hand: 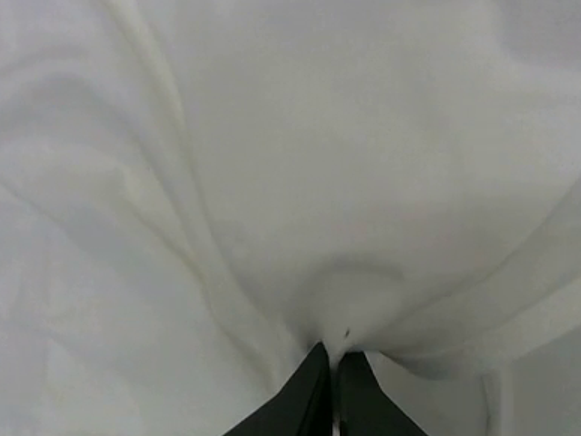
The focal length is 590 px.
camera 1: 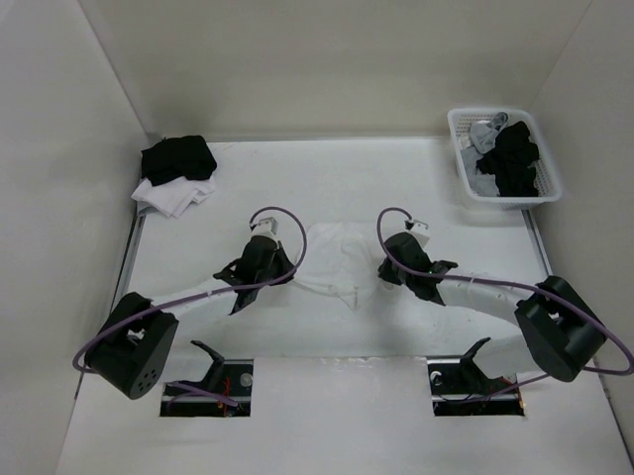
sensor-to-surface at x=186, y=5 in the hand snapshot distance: 0.177 m
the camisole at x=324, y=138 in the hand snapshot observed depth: 0.162 m
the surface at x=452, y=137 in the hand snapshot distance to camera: 0.145 m
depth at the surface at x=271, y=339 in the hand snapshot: 0.177 m
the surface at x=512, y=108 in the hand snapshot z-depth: 0.139 m
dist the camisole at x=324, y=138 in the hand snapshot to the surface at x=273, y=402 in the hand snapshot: 0.081 m
